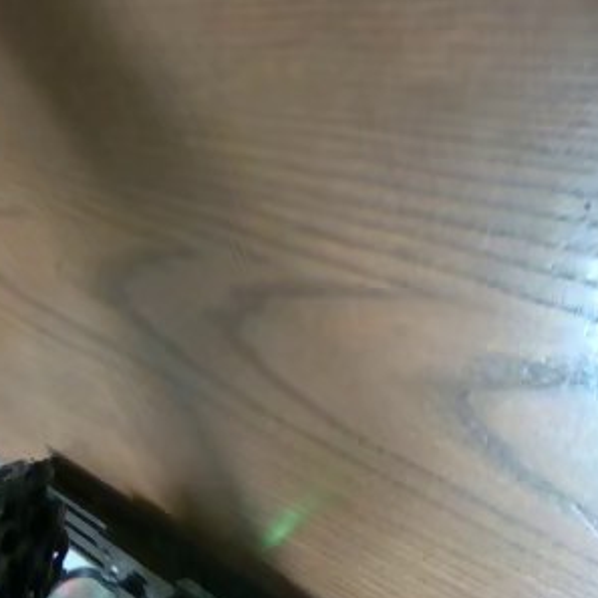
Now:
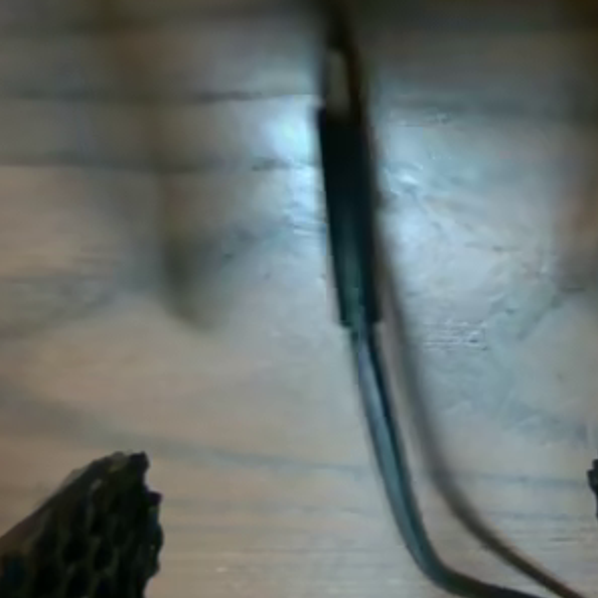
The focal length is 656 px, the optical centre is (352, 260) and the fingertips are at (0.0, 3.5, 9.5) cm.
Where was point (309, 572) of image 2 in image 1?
out of view
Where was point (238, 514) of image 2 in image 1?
[570, 557]
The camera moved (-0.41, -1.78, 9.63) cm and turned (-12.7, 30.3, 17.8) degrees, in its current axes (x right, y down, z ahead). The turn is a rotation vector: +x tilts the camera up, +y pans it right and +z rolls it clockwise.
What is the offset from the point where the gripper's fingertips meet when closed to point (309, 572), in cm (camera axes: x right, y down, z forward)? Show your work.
Match in image 1: out of view, so can't triangulate
Depth by eye ~ 16.1 cm
Right of the camera = (x - centre x) * depth / focal length = (309 - 352) * 16.1 / 656 = -1.1 cm
Down from the camera = (y - centre y) * depth / focal length = (572 - 260) * 16.1 / 656 = 7.7 cm
From the fingertips = (right, down, depth) - fingertips = (-1.1, 7.7, 16.1) - (0.0, 3.5, 9.5) = (-1.1, 4.2, 6.6) cm
If I closed now, would that point be between the fingertips? no
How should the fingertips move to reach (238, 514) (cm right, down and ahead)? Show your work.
Match in image 1: (570, 557)
Lens distortion: small
Corrected for the turn = (570, 557) rotated by (12.7, -30.3, -17.8) degrees = (266, 365)
Parallax in y = 365 - 514 = -149 px
Pixels from centre = 365 - 260 = 105 px
Depth = (focal length * move down - pixels from centre * move ahead) / parallax = (656 * (-1.78) - 105 * 9.63) / (-149) = (-1167.68 - 1011.15) / (-149) = -2178.83 / (-149) = 14.6 cm
Right of the camera = (x - centre x) * depth / focal length = (238 - 352) * 14.6 / 656 = -2.5 cm
Down from the camera = (y - centre y) * depth / focal length = (514 - 260) * 14.6 / 656 = 5.7 cm
From the fingertips = (right, down, depth) - fingertips = (-2.5, 5.7, 14.6) - (0.0, 3.5, 9.5) = (-2.5, 2.2, 5.1) cm
If I closed now, would that point be between the fingertips? no
